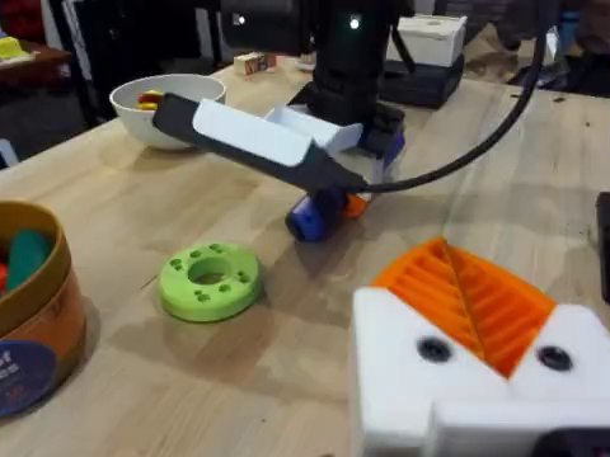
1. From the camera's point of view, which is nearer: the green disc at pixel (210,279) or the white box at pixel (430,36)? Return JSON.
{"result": "green disc"}
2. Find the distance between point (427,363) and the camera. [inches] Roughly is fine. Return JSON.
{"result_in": 4}
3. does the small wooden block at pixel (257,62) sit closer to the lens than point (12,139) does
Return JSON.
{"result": true}
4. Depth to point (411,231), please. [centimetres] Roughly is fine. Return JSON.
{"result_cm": 49}
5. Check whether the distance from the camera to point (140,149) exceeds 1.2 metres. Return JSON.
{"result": false}
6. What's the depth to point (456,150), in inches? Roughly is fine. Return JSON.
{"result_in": 25}
